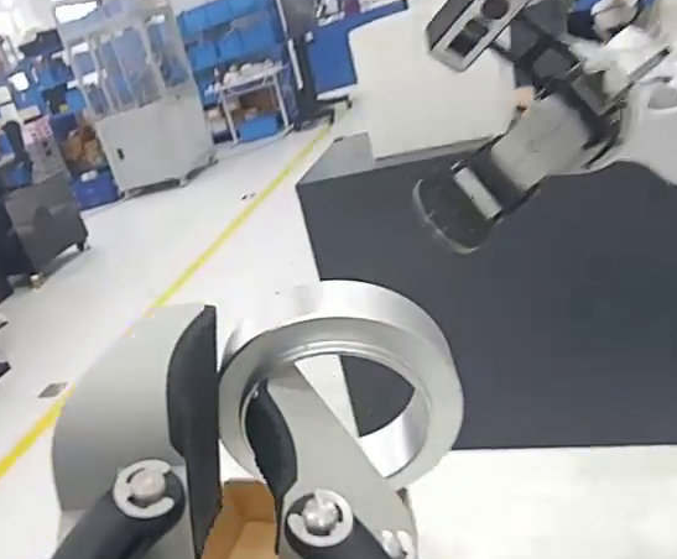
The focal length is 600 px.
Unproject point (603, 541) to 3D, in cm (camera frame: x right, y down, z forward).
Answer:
(25.2, 24.7, 57.3)

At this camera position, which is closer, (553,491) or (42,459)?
(553,491)

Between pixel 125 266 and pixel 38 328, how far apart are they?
85.9cm

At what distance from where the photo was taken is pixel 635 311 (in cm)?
122.0

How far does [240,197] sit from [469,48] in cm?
482.6

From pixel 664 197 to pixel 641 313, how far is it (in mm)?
229

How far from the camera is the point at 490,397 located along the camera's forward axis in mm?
1371

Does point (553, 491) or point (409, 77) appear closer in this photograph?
point (553, 491)

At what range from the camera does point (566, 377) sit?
131.4 centimetres

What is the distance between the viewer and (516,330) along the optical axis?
128.1 centimetres

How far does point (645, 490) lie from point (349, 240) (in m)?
0.760

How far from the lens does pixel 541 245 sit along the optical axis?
119.1 cm

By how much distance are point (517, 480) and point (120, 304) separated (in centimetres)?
322.5

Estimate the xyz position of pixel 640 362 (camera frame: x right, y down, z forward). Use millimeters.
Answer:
(598, 169, 1268)

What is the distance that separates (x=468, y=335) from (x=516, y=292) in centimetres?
13.4

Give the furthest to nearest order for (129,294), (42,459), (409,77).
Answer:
(129,294) → (42,459) → (409,77)

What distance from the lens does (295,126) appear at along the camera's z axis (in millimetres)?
6811

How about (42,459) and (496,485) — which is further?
(42,459)

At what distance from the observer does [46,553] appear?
5.479 ft

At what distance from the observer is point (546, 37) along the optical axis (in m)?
0.450

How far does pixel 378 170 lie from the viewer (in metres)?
1.182

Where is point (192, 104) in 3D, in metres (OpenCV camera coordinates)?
(-1.484, -1.788, 6.162)

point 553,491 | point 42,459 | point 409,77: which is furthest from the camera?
point 42,459
